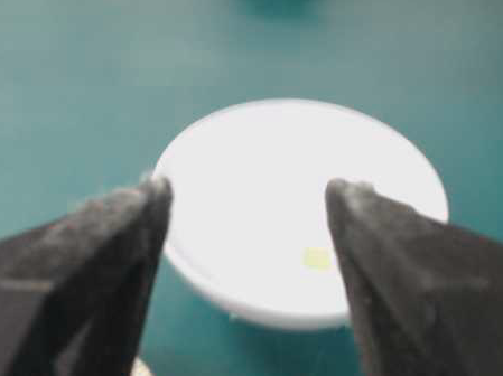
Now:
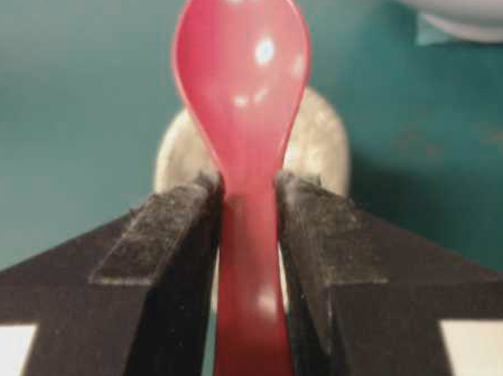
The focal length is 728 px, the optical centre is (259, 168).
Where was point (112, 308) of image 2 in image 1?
on the gripper
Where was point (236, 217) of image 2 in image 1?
out of view
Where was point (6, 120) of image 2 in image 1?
out of view
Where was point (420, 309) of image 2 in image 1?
on the gripper
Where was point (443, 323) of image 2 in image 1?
on the gripper
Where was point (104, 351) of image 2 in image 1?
on the gripper
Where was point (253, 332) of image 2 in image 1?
out of view
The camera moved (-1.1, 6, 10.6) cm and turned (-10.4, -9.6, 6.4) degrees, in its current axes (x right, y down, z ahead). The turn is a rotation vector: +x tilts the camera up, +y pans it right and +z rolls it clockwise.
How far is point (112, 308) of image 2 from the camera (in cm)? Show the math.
In image 1: it moves with the camera, so can't triangulate
Depth: about 8.2 cm
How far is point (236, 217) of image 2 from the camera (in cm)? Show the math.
In image 1: out of view, so can't triangulate
Depth: about 15.9 cm
